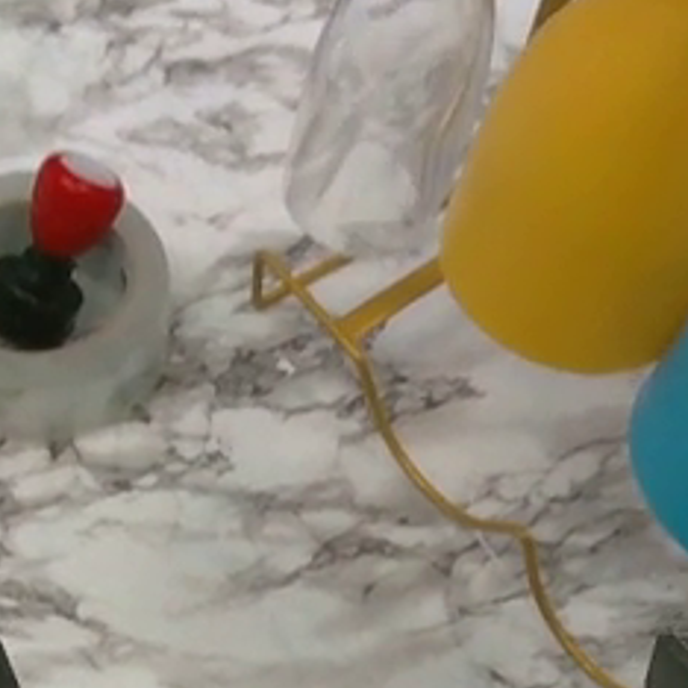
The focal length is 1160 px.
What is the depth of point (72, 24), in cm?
59.1
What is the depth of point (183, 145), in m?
0.569
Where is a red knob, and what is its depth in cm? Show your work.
Position in the image: (74, 207)
Edges: (62, 258), (87, 158)
Apparent size = √((87 - 62)² + (258 - 158)²) = 103 px
True size ≈ 4.1 cm
Depth = focal length · true size / apparent size = 1160 · 4.1 / 103 = 46.2 cm
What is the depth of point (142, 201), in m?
0.551
